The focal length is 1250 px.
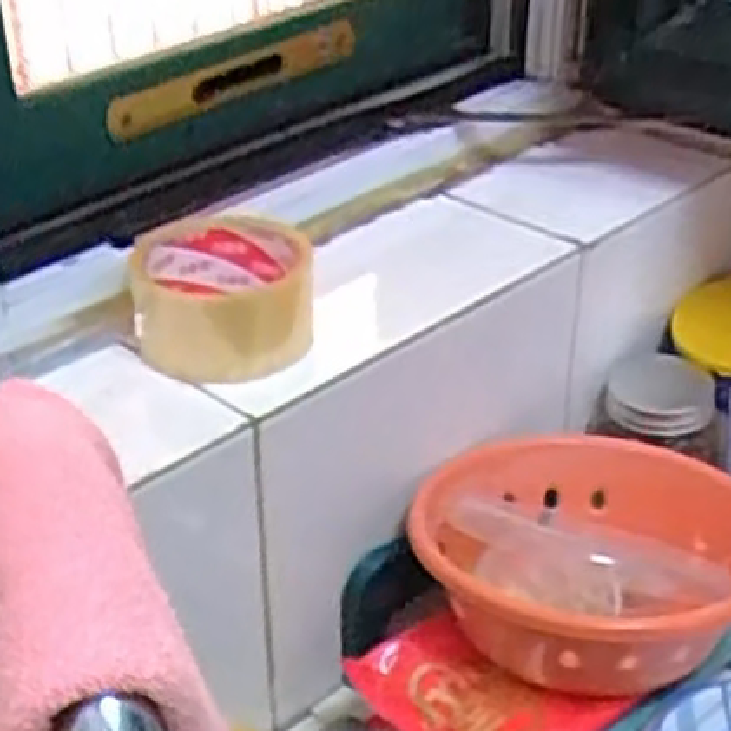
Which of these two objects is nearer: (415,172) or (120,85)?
(120,85)

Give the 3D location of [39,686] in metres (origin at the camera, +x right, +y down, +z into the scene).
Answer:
(-0.068, 0.067, 0.255)

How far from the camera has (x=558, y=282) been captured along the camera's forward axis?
2.368ft

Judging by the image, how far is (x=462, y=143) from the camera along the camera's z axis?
31.17 inches

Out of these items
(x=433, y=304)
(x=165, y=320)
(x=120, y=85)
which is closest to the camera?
(x=165, y=320)

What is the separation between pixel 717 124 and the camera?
767 millimetres

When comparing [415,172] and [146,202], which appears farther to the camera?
[415,172]

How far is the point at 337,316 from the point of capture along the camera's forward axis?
0.770m

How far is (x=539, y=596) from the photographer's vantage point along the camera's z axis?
24.15 inches

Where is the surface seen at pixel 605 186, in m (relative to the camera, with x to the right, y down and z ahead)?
(0.147, -0.109, 0.797)

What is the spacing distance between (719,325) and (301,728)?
0.352 meters

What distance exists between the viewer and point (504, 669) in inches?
24.76

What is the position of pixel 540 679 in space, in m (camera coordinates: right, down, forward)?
(0.087, 0.156, 0.622)

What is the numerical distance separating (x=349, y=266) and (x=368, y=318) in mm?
37

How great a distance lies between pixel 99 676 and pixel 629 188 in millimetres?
609

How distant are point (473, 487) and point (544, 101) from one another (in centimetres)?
26.3

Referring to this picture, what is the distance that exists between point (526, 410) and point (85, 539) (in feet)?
1.761

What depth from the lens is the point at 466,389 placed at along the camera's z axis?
2.373 ft

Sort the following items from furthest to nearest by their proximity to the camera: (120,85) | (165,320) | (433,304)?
(433,304) > (120,85) > (165,320)

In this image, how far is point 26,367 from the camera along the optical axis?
0.605 metres

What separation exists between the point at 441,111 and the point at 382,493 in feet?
0.793

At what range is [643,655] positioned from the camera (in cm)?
58.7
